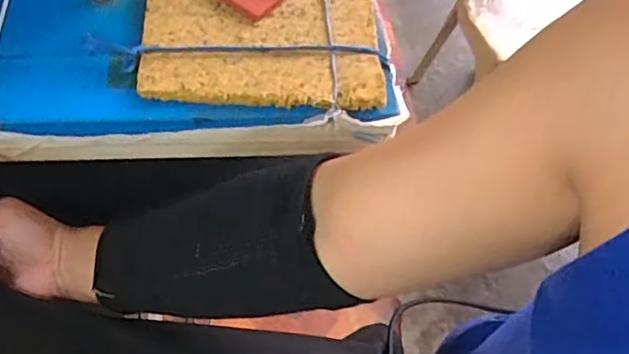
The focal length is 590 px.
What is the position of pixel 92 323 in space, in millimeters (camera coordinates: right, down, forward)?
(-188, 123, 473)

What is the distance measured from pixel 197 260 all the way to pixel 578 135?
25.3cm

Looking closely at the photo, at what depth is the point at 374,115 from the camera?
46.3cm

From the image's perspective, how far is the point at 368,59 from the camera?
1.557ft

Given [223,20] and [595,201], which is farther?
[223,20]

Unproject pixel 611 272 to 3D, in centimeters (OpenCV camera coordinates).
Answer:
(11.2, 3.7, 23.8)

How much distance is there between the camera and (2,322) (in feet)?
1.488

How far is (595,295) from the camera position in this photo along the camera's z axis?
25.1 cm

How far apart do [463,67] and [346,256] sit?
1.843m

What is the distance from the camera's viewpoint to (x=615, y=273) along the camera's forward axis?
0.775ft

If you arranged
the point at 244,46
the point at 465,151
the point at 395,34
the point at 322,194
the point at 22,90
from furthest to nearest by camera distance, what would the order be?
the point at 395,34 > the point at 244,46 > the point at 22,90 > the point at 322,194 > the point at 465,151

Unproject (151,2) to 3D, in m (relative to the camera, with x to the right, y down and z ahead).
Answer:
(-0.135, -0.143, 0.473)

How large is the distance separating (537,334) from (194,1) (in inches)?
13.91

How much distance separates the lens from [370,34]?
49.1 cm

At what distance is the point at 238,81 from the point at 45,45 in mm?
154

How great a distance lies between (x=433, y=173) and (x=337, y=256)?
0.080 m

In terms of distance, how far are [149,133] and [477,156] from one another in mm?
258

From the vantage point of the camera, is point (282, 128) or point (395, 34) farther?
point (395, 34)

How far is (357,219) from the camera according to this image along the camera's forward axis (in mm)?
324

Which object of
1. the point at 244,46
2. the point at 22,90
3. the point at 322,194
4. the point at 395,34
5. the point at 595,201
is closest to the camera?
the point at 595,201

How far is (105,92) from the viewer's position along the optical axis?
429mm

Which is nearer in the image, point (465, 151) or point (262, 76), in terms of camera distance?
point (465, 151)

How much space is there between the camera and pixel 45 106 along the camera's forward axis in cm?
42.0
